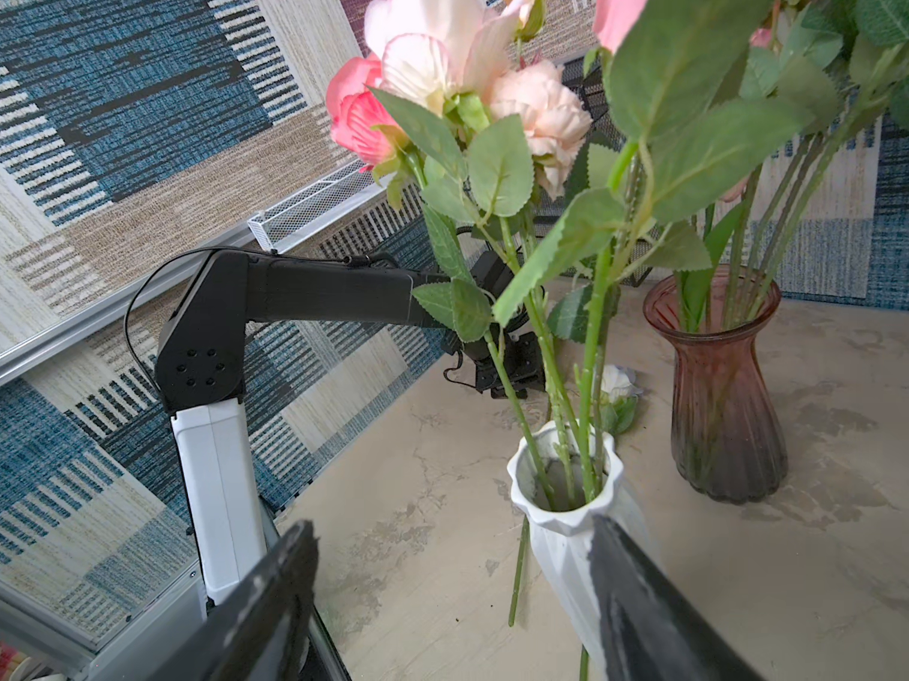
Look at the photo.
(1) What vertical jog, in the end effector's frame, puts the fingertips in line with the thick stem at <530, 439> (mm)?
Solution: down by 102 millimetres
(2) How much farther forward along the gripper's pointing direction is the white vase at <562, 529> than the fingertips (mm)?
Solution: roughly 91 millimetres
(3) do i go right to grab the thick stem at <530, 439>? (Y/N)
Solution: Y
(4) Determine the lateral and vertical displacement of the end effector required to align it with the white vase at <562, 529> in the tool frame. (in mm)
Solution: right by 63 millimetres, down by 115 millimetres
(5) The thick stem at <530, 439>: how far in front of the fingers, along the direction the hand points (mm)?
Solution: roughly 144 millimetres
